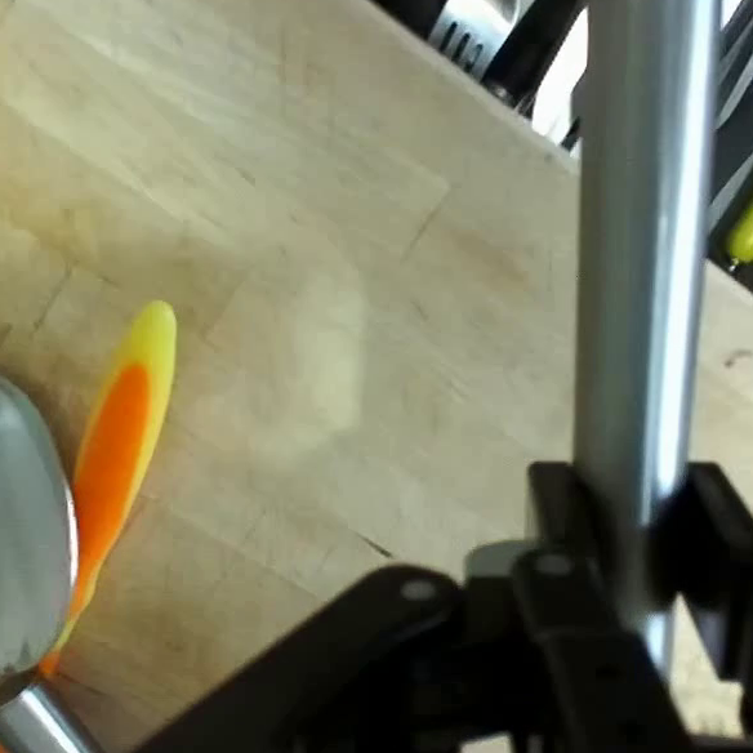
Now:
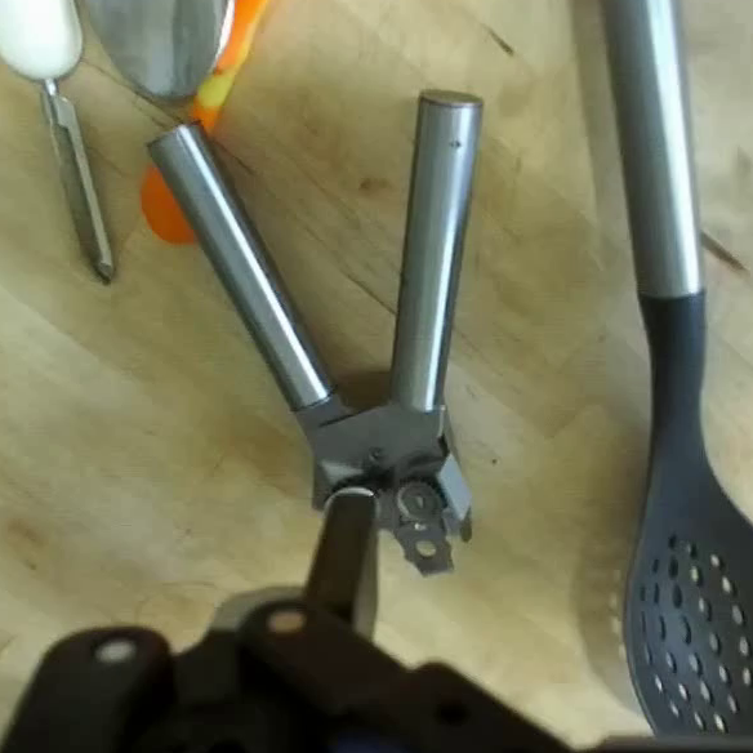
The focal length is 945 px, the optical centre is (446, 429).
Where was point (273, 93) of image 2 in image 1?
[125, 619]
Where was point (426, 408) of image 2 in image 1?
out of view
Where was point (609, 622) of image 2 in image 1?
out of view
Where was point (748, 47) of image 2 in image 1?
hidden
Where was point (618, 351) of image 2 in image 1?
out of view
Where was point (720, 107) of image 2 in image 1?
hidden
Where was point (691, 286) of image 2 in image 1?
out of view
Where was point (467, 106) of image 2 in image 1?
hidden
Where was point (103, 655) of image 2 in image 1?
on the gripper
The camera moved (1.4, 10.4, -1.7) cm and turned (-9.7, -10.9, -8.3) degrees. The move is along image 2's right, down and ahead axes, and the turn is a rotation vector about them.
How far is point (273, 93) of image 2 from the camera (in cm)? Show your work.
Match in image 1: (125, 619)
Lens distortion: small
With the camera's turn undone = (125, 619) rotated by (9.7, 10.9, 8.3) degrees = (308, 419)
Shift in y = 419 - 93 = 326 px
Pixels from centre = 419 - 429 = -10 px
Depth = (focal length × move down - pixels from centre × move ahead) / shift = (945 × 10.4 - (-10) × (-1.7)) / 326 = (9828 - 17) / 326 = 9811 / 326 = 30.1 cm
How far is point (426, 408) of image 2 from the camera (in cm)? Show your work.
Match in image 1: out of view, so can't triangulate
Depth ≈ 32.2 cm
